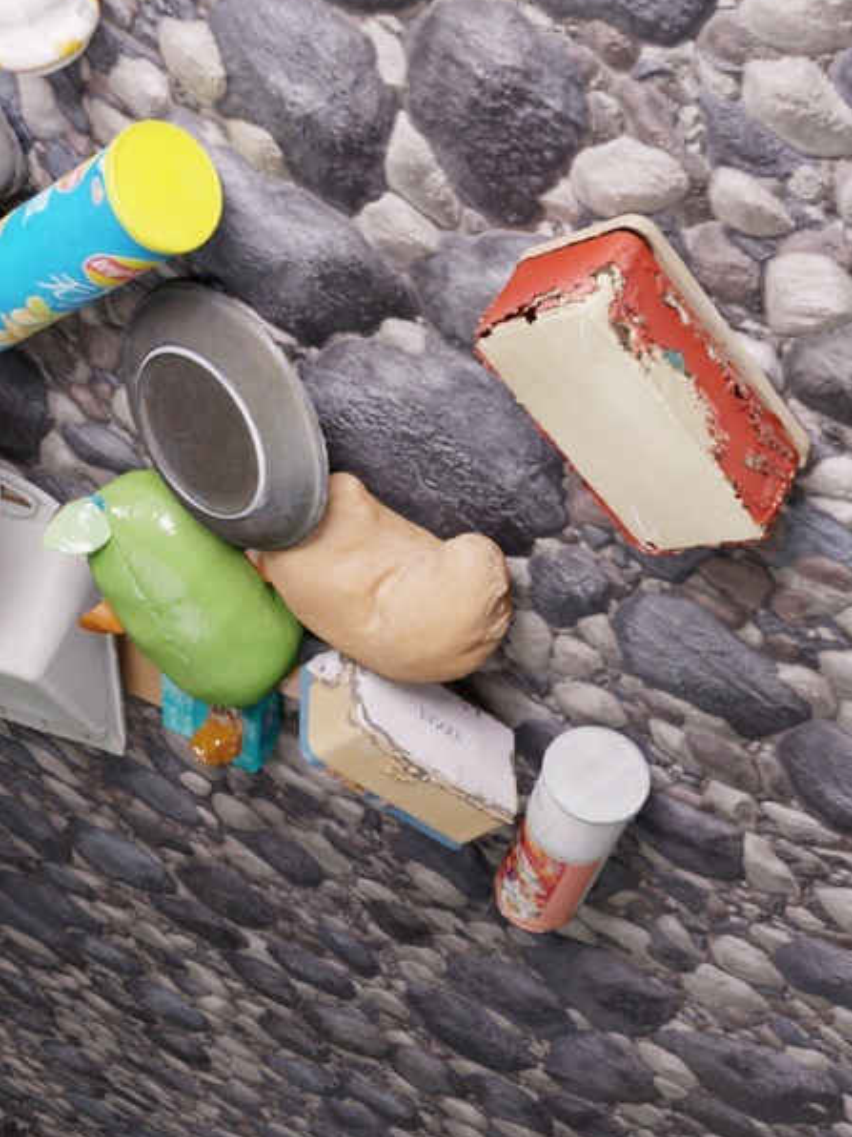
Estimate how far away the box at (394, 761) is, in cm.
120.2
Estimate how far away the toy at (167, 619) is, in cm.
123.8
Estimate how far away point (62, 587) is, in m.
1.388
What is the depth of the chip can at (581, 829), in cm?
125.3
